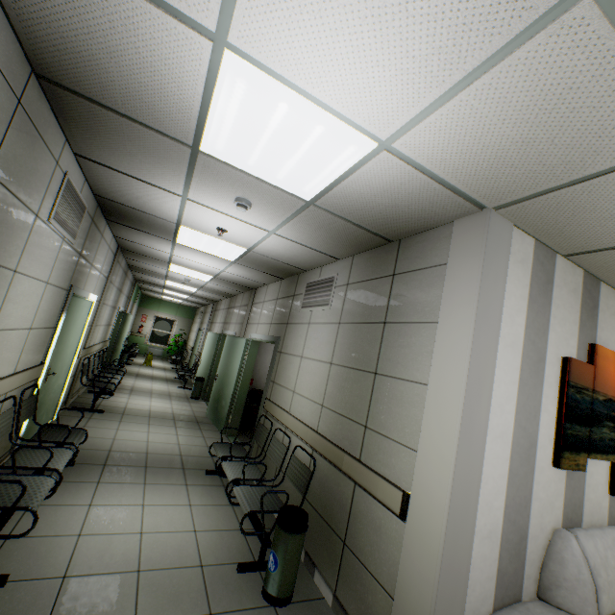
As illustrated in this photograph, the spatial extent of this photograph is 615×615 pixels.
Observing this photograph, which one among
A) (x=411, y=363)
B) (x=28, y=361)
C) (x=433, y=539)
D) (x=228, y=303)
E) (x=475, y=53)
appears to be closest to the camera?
(x=475, y=53)

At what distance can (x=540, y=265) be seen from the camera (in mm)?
2545

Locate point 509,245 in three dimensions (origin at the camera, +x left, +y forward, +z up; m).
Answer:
(-1.53, 2.32, 0.47)

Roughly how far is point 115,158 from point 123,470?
377 centimetres

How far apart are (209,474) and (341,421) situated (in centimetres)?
256

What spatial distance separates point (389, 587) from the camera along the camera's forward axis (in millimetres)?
2150

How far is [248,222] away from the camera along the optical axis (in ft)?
11.6

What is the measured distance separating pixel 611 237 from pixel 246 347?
19.2ft

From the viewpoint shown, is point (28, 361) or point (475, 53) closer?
point (475, 53)

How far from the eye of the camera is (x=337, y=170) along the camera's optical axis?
2.20 metres

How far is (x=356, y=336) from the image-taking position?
130 inches

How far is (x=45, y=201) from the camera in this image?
2609 mm

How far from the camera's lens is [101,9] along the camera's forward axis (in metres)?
1.41

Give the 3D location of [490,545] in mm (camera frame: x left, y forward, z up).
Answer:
(-1263, 2121, -1641)

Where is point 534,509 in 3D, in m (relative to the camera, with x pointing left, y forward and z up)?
(-1.75, 2.36, -1.55)

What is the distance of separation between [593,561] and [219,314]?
34.1 feet

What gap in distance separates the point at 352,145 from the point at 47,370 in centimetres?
464

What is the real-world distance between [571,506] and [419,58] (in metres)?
3.49

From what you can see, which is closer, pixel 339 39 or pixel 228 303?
pixel 339 39

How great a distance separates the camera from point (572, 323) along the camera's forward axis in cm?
273

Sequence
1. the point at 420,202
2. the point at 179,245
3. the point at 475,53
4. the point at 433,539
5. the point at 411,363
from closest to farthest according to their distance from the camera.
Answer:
the point at 475,53, the point at 433,539, the point at 420,202, the point at 411,363, the point at 179,245

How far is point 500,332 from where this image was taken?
2.27 m

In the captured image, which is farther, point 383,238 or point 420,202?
point 383,238
